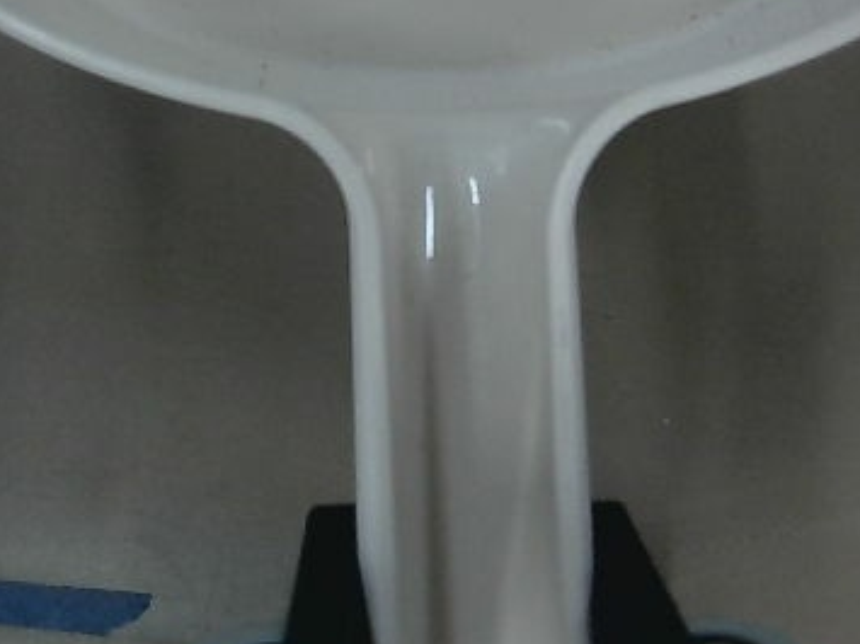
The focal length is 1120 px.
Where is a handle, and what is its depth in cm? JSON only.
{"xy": [468, 403], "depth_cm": 14.6}
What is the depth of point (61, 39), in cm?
17.4
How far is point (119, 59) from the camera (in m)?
0.175
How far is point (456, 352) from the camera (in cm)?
14.8
